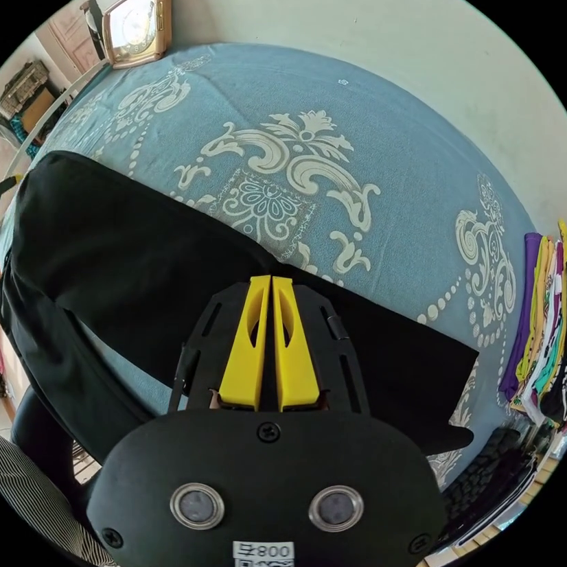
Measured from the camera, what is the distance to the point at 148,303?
173 mm

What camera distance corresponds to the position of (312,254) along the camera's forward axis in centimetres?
18.9

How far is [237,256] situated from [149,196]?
0.143m

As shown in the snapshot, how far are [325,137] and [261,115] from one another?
94 millimetres

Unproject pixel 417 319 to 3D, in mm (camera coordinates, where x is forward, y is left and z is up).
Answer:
(184, -151, -40)

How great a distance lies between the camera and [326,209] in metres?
0.194

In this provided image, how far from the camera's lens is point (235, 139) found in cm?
20.0

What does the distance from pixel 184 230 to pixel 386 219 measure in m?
0.224

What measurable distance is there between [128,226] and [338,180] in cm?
25.5

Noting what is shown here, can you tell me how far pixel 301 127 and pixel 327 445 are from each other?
298 millimetres

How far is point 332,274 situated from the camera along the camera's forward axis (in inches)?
7.36

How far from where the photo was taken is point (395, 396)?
171 millimetres

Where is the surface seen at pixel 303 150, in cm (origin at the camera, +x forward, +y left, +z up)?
(20.0, -2.6, 16.0)

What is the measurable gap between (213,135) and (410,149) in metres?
0.281

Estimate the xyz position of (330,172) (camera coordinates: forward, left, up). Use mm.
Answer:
(199, -56, 128)

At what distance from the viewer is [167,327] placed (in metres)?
0.171

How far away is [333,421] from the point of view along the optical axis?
4.8 centimetres

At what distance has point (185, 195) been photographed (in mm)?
190
